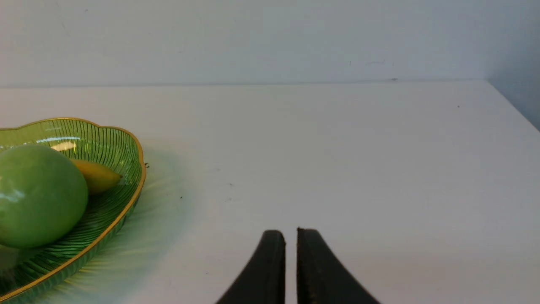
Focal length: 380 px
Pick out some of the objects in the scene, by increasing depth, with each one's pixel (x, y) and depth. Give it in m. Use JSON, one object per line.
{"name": "green round fruit", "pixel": [43, 195], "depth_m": 0.279}
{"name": "green bowl", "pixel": [25, 275], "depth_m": 0.293}
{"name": "yellow banana", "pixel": [99, 178], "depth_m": 0.357}

